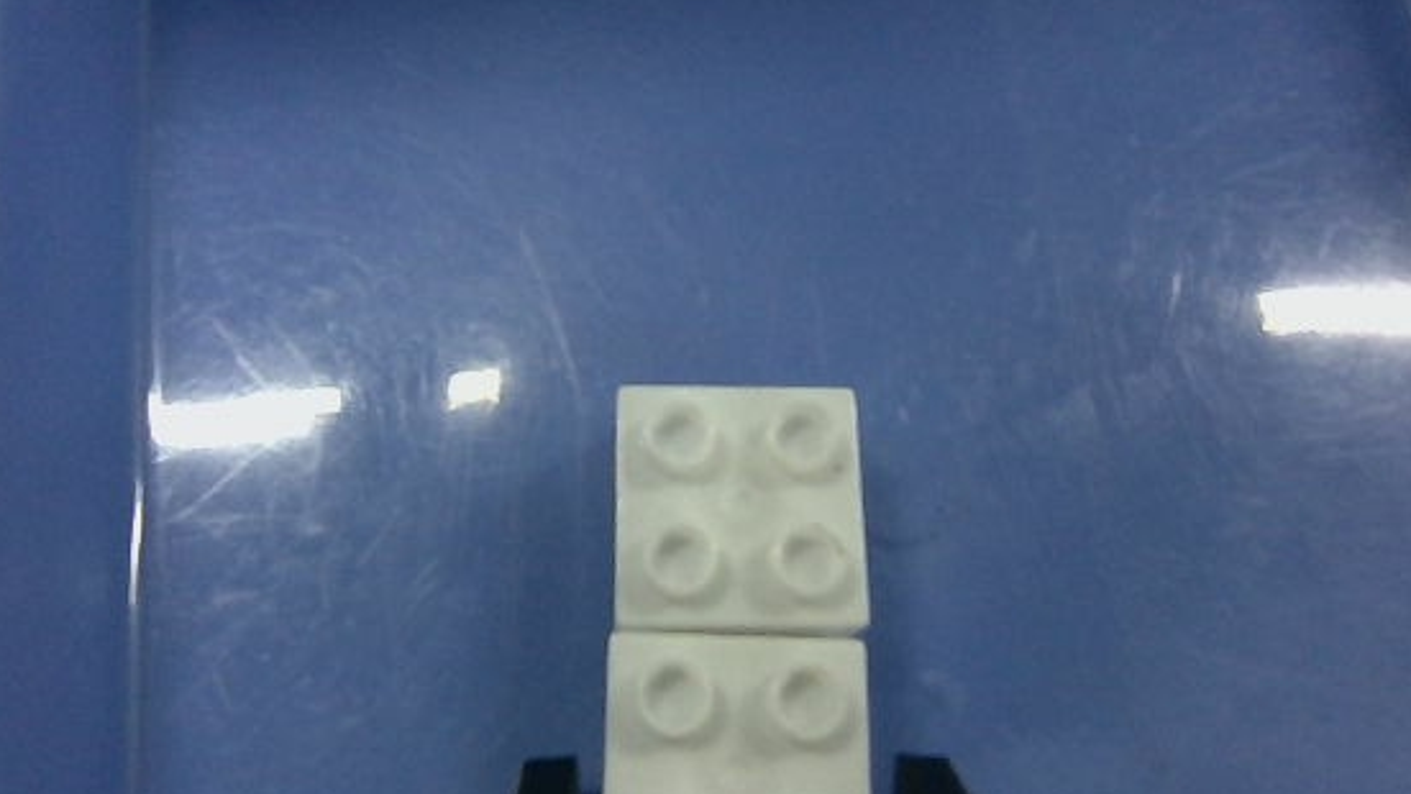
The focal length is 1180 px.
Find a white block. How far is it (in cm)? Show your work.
Location: (736, 769)
Edge pixels: (605, 774), (866, 774)
Apparent size = 866 - 605 = 261 px
True size: about 3.1 cm
Distance from the camera = focal length * true size / apparent size = 1180 * 3.1 / 261 = 14.0 cm
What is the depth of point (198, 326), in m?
0.179
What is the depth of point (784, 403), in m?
0.157
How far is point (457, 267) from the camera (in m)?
0.184
